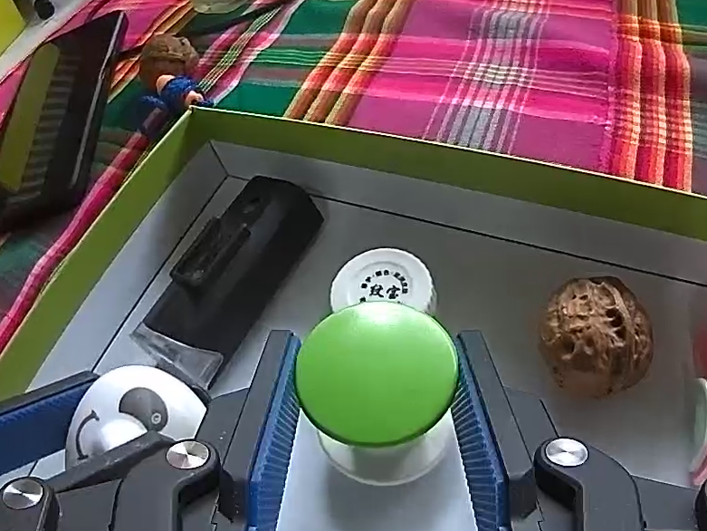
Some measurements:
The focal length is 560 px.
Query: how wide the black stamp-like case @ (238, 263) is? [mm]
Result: It's about 29 millimetres across.
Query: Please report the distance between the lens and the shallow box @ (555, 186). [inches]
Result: Looks like 5.5 inches.
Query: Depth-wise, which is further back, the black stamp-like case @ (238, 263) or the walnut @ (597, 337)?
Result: The black stamp-like case is more distant.
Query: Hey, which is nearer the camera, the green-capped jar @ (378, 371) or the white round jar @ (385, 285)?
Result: It looks like the green-capped jar is nearer.
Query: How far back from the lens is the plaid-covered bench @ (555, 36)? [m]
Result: About 0.226 metres from the camera.
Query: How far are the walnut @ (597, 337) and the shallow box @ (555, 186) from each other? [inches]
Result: I'd say 1.7 inches.
